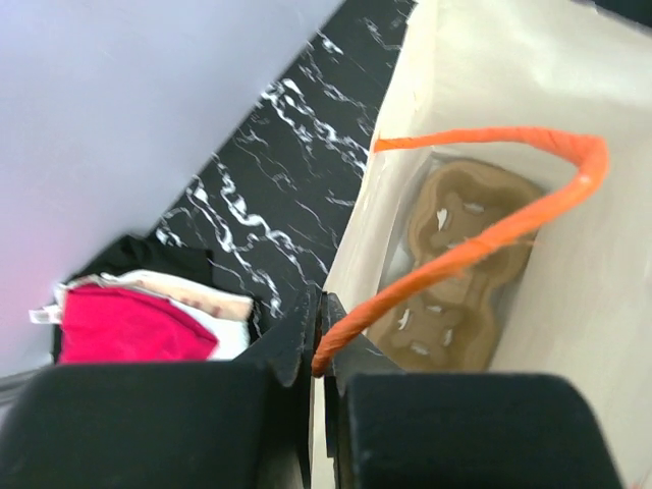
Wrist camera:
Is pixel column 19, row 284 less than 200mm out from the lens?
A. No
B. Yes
A
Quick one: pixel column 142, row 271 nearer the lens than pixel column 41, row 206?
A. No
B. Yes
A
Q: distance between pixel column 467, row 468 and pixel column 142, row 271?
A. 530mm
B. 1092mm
A
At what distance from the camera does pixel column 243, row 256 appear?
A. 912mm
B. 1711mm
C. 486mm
C
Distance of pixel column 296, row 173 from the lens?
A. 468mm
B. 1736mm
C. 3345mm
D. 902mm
A
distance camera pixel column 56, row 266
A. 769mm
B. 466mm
B
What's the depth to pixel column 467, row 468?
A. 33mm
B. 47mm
A
